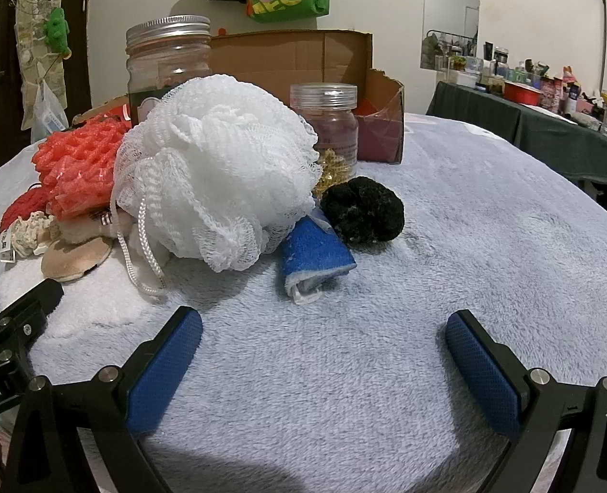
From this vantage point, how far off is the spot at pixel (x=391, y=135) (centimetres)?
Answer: 23.1
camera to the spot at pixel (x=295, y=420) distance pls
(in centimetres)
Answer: 8.0
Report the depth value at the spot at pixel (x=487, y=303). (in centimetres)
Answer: 11.3
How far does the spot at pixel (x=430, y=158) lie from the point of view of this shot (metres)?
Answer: 0.269
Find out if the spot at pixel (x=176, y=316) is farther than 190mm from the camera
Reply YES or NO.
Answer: NO.
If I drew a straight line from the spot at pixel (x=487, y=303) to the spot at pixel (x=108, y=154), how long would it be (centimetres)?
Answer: 20.8
